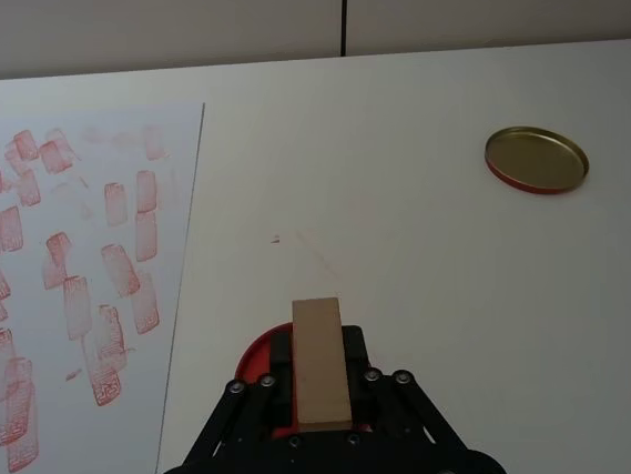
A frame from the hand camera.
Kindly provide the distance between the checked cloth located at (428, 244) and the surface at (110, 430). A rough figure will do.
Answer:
No checked cloth visible.
